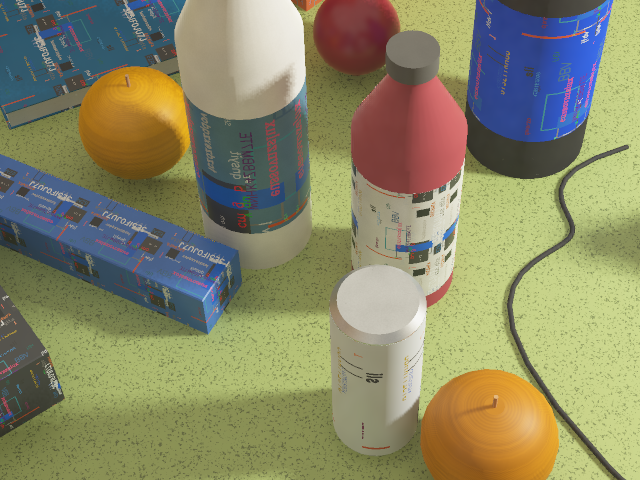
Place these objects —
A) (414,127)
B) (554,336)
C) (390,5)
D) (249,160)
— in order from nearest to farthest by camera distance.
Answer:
(414,127), (249,160), (554,336), (390,5)

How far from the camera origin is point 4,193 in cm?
86.0

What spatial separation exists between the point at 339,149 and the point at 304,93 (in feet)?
0.535

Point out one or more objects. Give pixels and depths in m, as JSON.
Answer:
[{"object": "ball", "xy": [355, 34], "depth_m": 0.925}, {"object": "can", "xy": [376, 358], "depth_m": 0.682}]

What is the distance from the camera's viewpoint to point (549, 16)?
784mm

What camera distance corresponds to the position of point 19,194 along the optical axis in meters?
0.859

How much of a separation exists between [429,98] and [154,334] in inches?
10.04

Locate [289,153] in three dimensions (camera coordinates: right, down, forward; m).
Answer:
(-0.019, -0.054, 0.786)

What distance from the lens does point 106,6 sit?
1.003 metres

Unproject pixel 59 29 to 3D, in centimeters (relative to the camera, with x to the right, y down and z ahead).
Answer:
(-20.4, -16.5, 98.8)

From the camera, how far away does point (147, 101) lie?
86.4cm

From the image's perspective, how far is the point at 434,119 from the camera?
0.715 meters

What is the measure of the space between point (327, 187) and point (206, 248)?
0.121m

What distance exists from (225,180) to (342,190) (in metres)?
0.135

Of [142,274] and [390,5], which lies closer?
[142,274]

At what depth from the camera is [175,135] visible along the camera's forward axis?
0.875m

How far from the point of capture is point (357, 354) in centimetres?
68.4

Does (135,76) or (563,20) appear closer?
(563,20)
